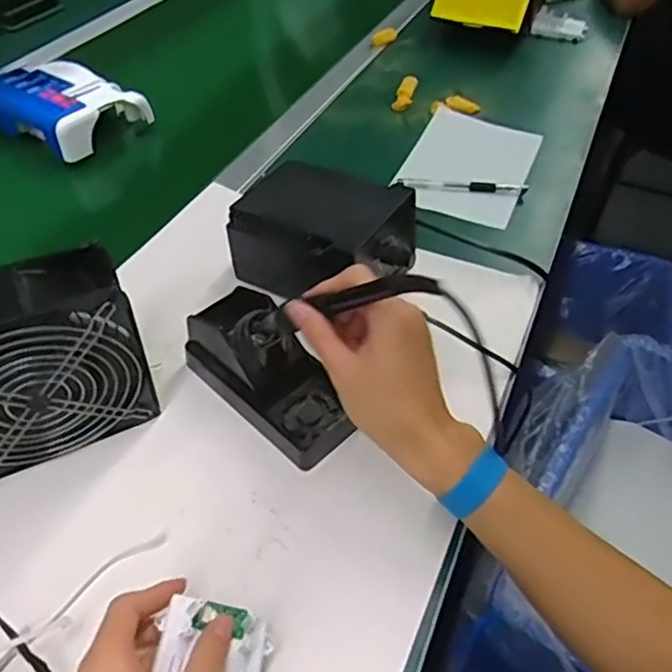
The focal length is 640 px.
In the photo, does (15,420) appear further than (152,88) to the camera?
No

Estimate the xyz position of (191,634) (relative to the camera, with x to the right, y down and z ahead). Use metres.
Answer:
(-0.082, 0.168, 0.370)

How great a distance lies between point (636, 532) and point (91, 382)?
0.743 metres

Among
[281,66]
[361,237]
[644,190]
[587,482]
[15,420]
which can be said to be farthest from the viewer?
[281,66]

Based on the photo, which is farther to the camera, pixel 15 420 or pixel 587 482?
pixel 587 482

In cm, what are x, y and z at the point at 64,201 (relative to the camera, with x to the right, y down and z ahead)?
(-35.0, -17.3, 81.7)

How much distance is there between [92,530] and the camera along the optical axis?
1.489 feet

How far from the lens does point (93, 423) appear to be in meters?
0.474

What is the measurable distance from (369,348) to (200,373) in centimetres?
19.9

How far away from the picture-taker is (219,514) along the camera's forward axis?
46.2 cm

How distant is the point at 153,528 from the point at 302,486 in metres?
0.108

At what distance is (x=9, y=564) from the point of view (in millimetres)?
432

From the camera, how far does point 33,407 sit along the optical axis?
1.428ft

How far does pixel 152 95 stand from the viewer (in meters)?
1.504

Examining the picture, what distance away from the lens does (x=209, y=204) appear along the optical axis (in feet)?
2.259

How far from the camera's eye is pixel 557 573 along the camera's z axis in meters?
0.394

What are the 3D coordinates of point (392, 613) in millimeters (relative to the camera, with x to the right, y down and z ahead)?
(37, 178, 420)

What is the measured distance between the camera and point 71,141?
0.721 meters

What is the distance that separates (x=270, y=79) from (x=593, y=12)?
0.851 metres

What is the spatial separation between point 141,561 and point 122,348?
145 millimetres

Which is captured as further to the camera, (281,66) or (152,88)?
(281,66)

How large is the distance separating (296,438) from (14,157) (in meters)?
0.573

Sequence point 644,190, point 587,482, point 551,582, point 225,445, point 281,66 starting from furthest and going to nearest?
point 281,66 > point 644,190 > point 587,482 > point 225,445 > point 551,582
